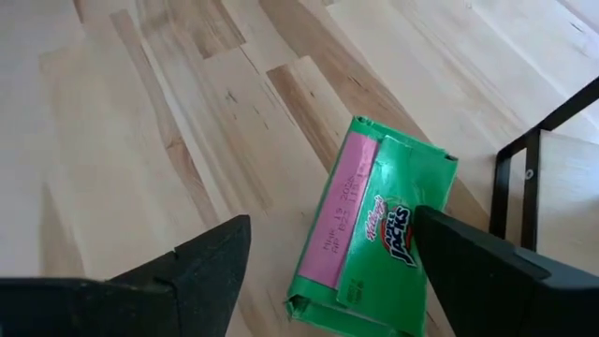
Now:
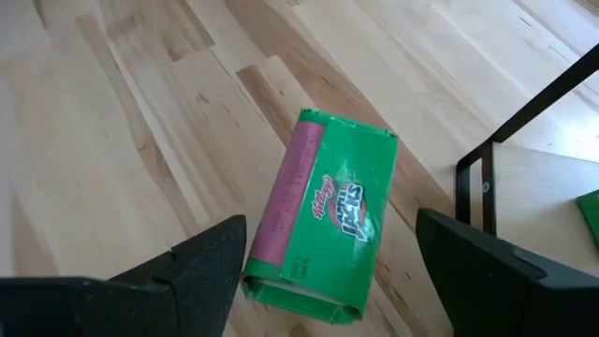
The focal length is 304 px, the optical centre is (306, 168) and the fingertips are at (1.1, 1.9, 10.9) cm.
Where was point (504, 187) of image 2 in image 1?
[551, 174]
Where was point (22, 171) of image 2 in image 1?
[54, 165]
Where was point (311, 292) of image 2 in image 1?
[365, 316]
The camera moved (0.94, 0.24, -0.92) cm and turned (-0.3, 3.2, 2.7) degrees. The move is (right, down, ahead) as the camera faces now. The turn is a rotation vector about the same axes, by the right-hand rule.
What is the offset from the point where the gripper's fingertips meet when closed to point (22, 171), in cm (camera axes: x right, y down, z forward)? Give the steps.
In image 1: (54, 165)
Lens distortion: small
With the camera's turn undone = (54, 165) rotated by (0.3, -3.2, -2.7) degrees = (24, 176)
Parallax in y = 176 − 171 = 5 px, too small to triangulate
Depth ≈ 23.3 cm
Right of the camera ≈ -22.0 cm
Down from the camera ≈ 0.3 cm
Offset = (right, down, depth) − fingertips = (-22.0, 0.3, 23.3) − (1.1, 1.9, 10.9) = (-23.1, -1.6, 12.4) cm
If I closed now, would that point be between the fingertips? no
